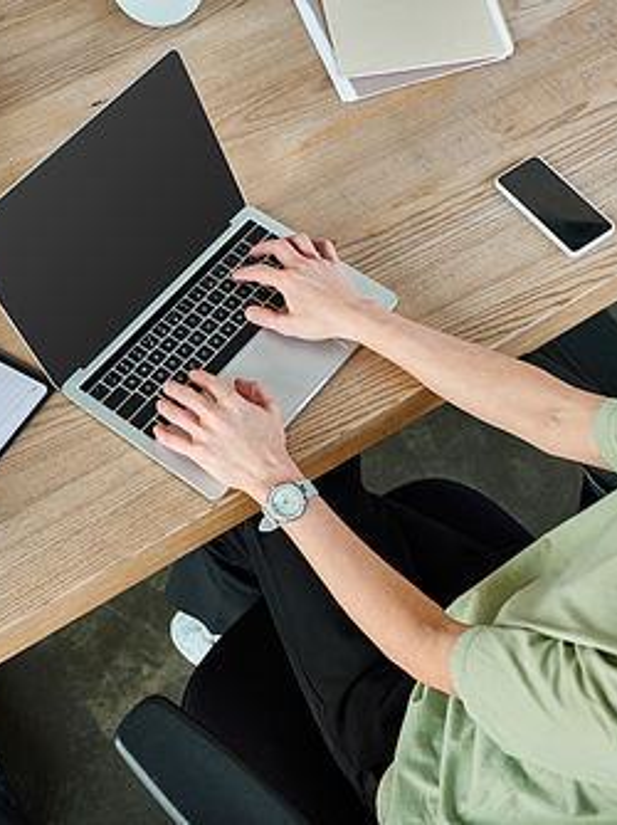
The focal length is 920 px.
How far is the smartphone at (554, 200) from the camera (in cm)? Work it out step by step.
Edge pixels: (510, 167), (595, 246)
Real size across the view: about 14.0 cm
Size in the image = sqrt((595 - 510)^2 + (246 - 167)^2) = 116 px
Distance = focal length * real size / size in the image = 920 * 14.0 / 116 = 111.0 cm
